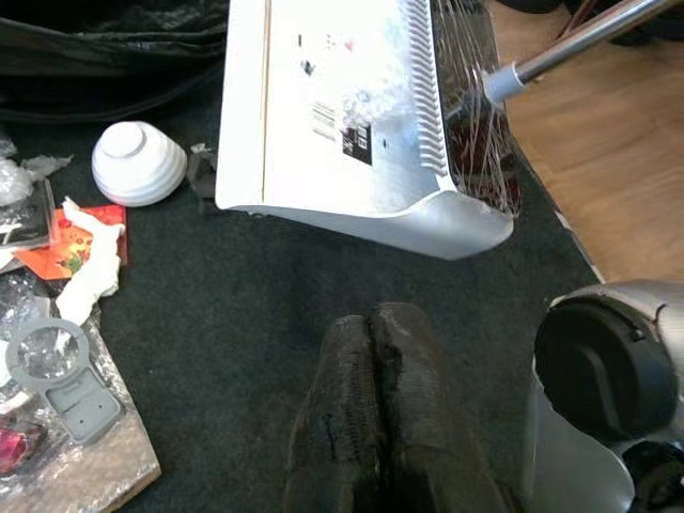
Using depth, how far is the dustpan located at (342, 119) from point (205, 475)?
About 33.9 cm.
Using depth, how far is point (356, 362) from point (67, 338)?
About 42.4 cm.
Using depth, how far is point (108, 453) from point (119, 355)?
About 9.3 cm.
Using depth, how far is point (602, 481) from point (265, 358)?
About 30.8 cm.
Is the dustpan located at (342, 119) nearer to the point the photo was taken from than point (205, 475)? Reply YES or NO.
YES.
Which is closer to the camera if you compare point (265, 358) and point (108, 453)?
Point (108, 453) is the nearer one.
